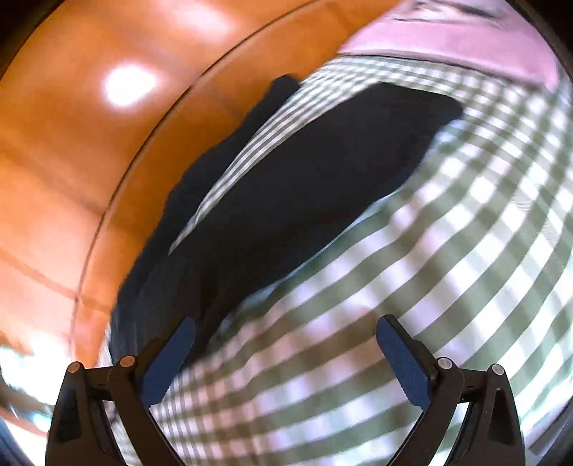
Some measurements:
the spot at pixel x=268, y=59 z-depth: 35 cm
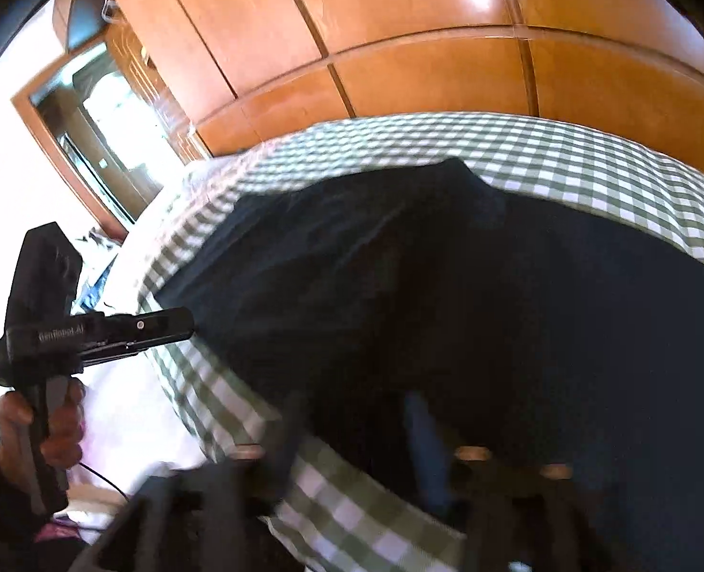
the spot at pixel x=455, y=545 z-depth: 9 cm
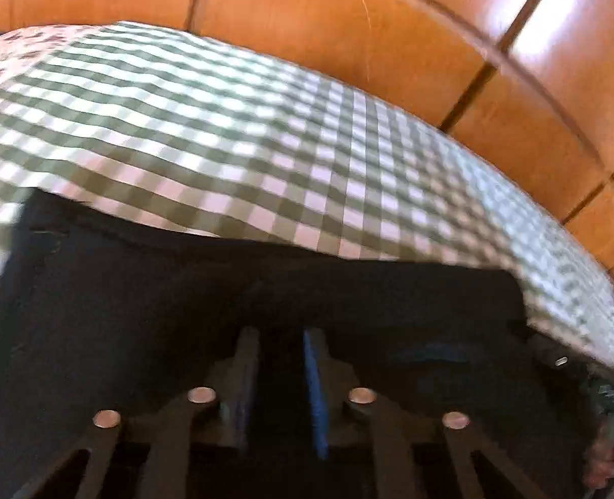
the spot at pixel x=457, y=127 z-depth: 42 cm
